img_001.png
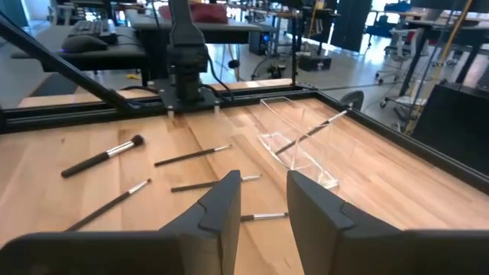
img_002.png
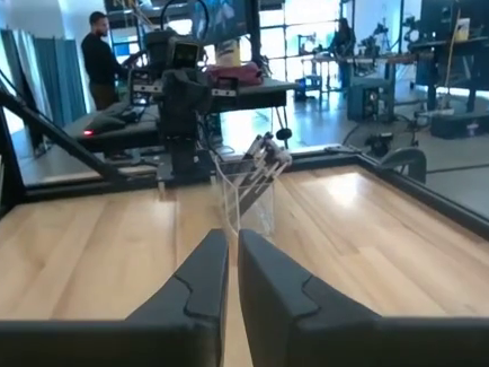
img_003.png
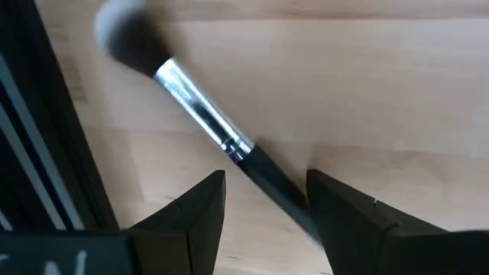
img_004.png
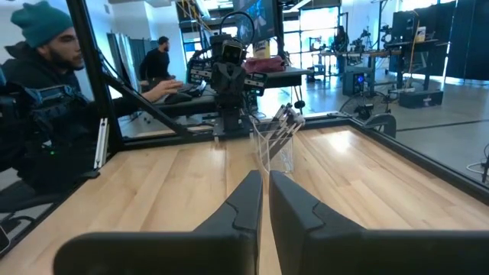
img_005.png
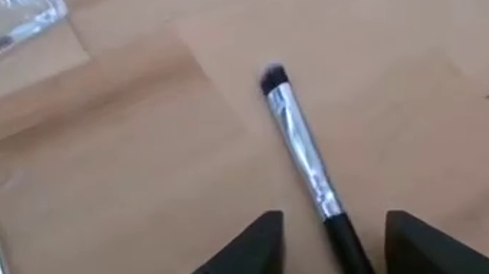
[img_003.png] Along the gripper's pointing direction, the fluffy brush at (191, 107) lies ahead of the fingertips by 0.6 cm.
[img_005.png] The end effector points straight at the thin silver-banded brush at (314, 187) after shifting 0.6 cm left and 0.8 cm up.
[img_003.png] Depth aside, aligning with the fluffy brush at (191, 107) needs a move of 3.3 cm left and 3.3 cm up.
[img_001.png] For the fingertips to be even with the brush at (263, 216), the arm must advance 16.6 cm.
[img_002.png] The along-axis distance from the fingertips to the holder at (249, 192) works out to 38.4 cm.
